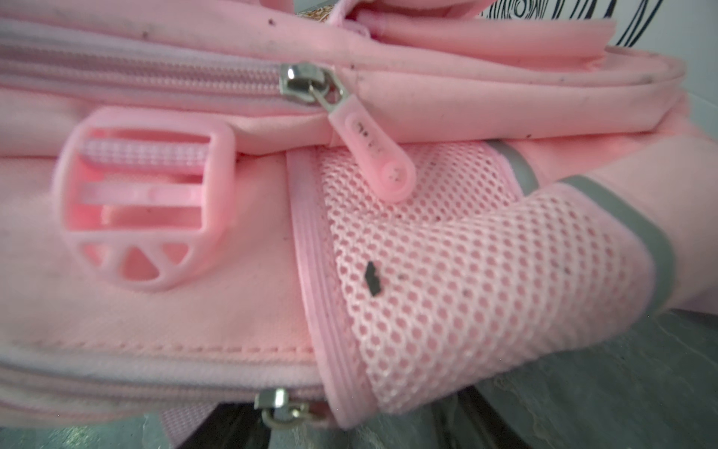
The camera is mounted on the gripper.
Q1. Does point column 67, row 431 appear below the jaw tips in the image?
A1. Yes.

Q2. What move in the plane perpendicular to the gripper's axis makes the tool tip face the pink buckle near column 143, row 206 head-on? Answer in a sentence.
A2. The horizontal and vertical correction to target the pink buckle near column 143, row 206 is 1.8 inches to the left and 2.6 inches up.

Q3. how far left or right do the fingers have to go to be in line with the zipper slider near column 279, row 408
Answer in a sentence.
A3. Measured sideways from the fingers, the position of the zipper slider near column 279, row 408 is 0.6 inches to the left.

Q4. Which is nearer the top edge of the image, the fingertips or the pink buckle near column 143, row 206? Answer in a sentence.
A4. The pink buckle near column 143, row 206 is closer to the top edge than the fingertips.

